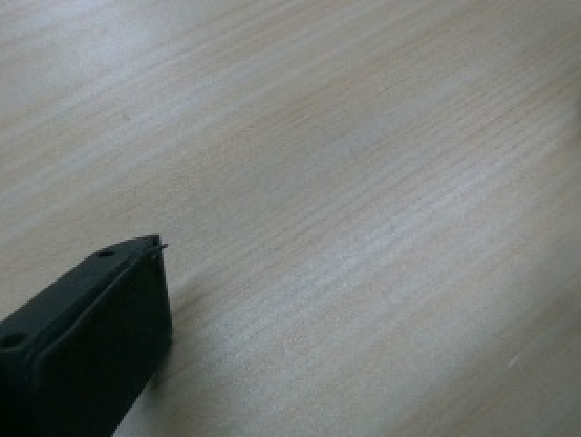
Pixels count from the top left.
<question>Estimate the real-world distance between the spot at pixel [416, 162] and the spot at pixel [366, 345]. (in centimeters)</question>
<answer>4.9 cm.</answer>
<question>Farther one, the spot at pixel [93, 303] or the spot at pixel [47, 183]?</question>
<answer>The spot at pixel [47, 183].</answer>
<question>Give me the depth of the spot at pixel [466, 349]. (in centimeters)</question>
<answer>9.3 cm.</answer>
